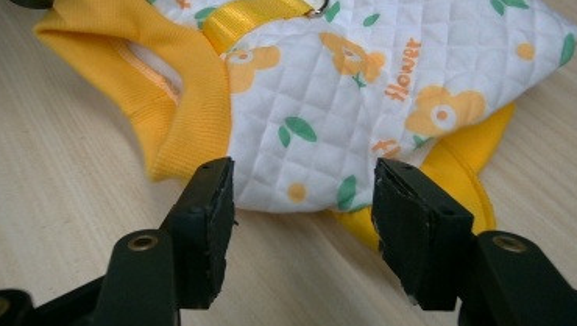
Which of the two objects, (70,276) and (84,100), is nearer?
(70,276)

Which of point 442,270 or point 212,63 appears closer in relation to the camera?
point 442,270

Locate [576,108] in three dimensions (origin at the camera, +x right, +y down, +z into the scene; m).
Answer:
(0.137, -0.026, 0.167)

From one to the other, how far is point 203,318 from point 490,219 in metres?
0.108

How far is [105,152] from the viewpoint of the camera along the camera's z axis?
155 millimetres

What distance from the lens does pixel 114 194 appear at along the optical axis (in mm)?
147

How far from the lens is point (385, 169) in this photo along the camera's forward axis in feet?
0.305

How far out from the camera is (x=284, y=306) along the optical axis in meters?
0.130

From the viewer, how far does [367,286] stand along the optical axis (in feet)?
0.438

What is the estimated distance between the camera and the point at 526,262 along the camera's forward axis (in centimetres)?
6.2

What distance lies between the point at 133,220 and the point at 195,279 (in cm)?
8.5

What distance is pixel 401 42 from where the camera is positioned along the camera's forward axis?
14.8 cm

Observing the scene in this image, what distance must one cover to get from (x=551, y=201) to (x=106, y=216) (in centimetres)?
19.0

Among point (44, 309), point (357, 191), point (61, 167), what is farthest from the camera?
point (61, 167)

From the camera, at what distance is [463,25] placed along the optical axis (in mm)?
144

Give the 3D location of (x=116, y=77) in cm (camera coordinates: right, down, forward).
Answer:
(-7.8, -3.9, 14.9)

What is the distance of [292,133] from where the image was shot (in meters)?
0.127

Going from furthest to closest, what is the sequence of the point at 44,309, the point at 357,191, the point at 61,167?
1. the point at 61,167
2. the point at 357,191
3. the point at 44,309

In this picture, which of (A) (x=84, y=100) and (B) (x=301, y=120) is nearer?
(B) (x=301, y=120)

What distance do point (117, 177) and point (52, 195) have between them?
30 millimetres

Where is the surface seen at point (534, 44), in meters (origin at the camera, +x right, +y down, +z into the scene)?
(0.098, -0.047, 0.139)

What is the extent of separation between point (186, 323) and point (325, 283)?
0.055 metres

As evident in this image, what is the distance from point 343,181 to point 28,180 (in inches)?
5.54
